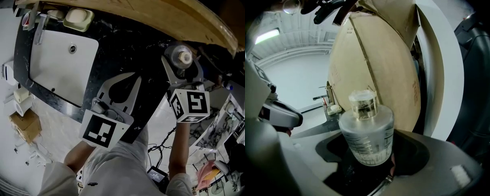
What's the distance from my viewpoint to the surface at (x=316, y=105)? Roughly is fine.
About 0.63 m

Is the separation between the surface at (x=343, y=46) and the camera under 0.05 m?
Nope

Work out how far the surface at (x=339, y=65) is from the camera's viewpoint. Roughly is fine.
About 0.15 m

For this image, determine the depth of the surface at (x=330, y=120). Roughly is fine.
About 0.26 m

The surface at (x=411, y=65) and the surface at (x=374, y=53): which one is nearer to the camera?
The surface at (x=374, y=53)

